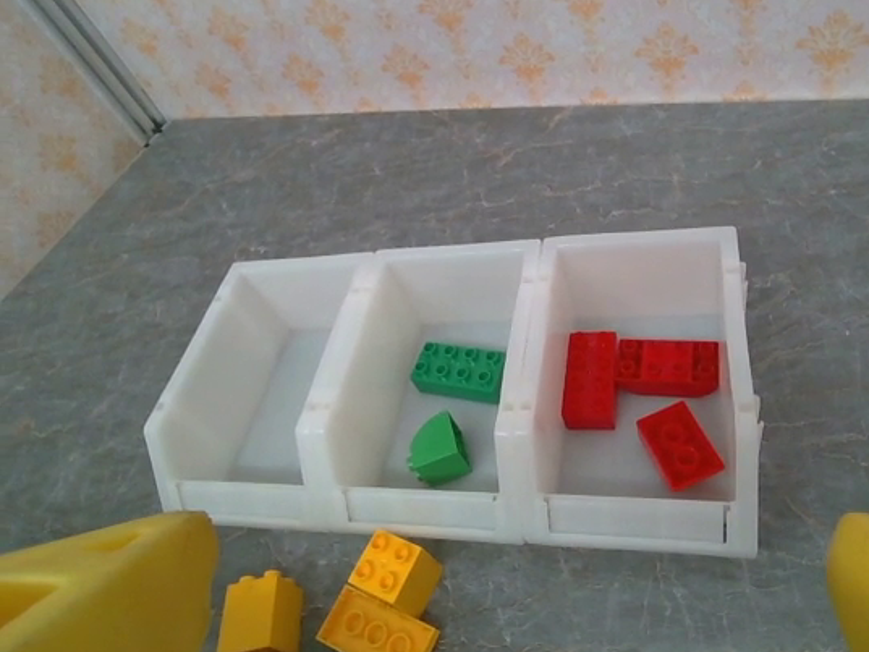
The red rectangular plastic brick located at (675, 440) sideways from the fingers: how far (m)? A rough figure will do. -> 0.09 m to the right
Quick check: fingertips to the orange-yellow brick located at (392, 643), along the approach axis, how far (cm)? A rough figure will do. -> 16 cm
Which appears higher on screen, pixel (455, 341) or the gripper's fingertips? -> pixel (455, 341)
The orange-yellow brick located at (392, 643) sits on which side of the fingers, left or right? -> left
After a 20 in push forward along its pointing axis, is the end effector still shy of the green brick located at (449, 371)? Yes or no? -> no
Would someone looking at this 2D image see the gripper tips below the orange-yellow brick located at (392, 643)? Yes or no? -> no
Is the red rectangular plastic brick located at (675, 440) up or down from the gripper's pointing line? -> down
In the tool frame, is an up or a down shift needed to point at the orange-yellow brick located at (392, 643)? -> down
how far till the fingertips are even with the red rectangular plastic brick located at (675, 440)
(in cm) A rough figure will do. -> 23 cm
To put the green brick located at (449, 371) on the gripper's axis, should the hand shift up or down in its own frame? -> down
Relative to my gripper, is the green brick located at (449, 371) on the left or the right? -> left
